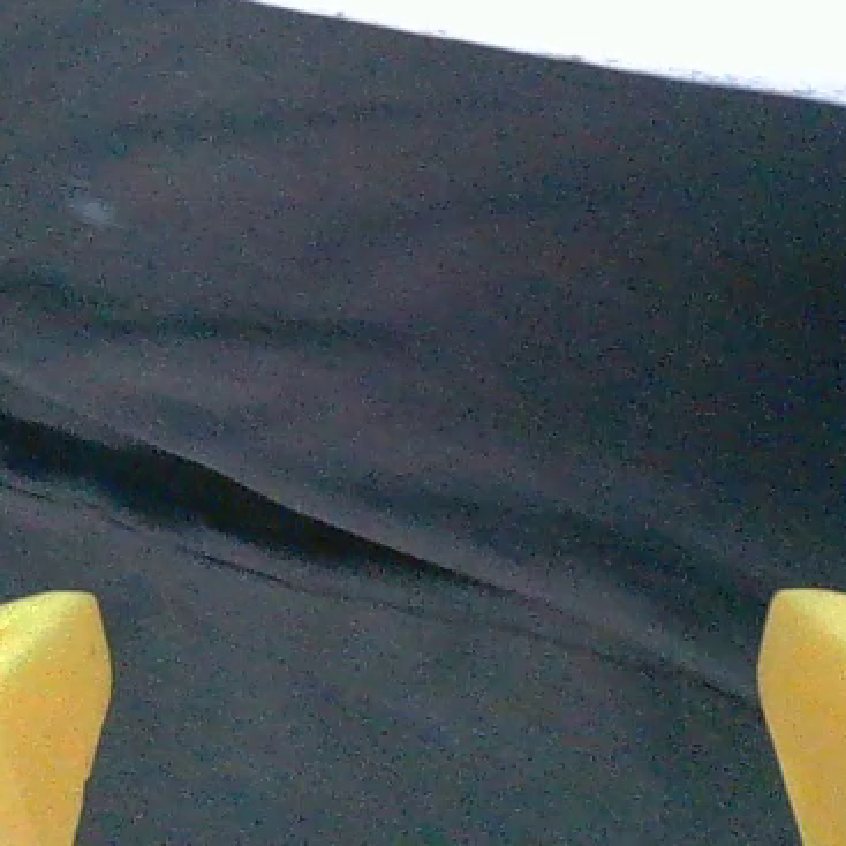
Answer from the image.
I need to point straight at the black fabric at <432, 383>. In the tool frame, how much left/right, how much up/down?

right: 1 millimeter; down: 36 millimeters

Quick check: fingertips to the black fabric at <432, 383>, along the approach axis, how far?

109 millimeters

